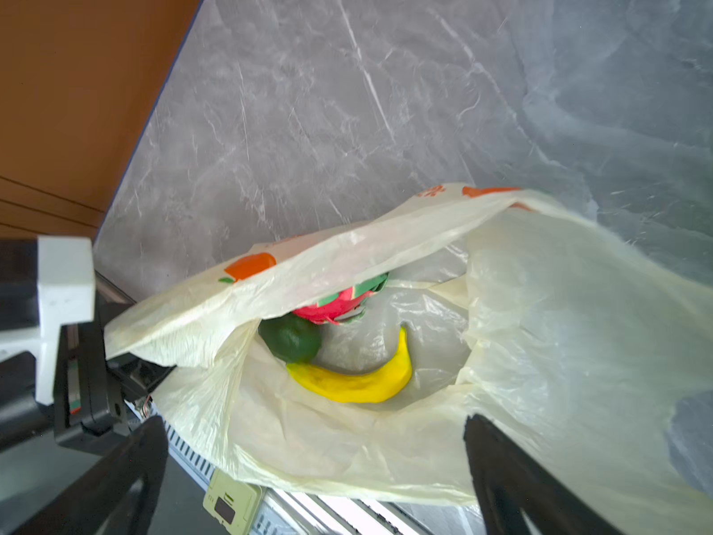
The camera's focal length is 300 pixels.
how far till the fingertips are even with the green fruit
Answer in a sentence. The forward offset of the green fruit from the gripper's fingertips along the gripper's axis is 8.7 in.
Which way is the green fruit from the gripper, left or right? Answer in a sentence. Relative to my fingers, the green fruit is on my left.
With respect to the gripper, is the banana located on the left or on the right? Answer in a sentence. To grasp the banana, the jaws have to slide right.
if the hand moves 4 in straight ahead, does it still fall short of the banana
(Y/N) Y.
